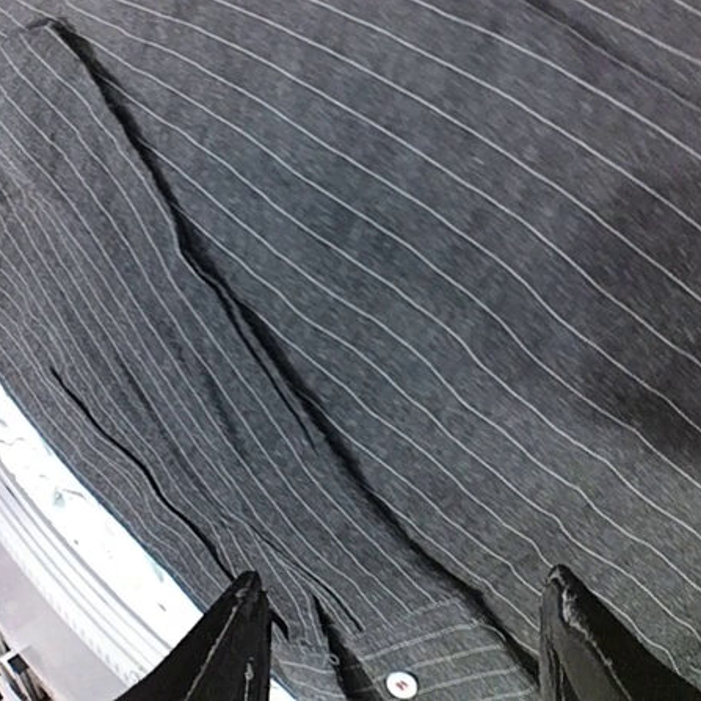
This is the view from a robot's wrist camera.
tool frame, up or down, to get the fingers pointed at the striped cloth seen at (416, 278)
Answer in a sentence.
To aim directly at the striped cloth seen at (416, 278), the end effector must shift, in its own frame, up.
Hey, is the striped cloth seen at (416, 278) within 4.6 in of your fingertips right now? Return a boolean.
True
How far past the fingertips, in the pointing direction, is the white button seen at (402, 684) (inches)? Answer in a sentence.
Looking down the gripper's axis, the fingertips are behind the white button seen at (402, 684) by 1.3 in.
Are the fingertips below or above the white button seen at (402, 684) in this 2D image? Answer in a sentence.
In the 2D image, the fingertips are above the white button seen at (402, 684).
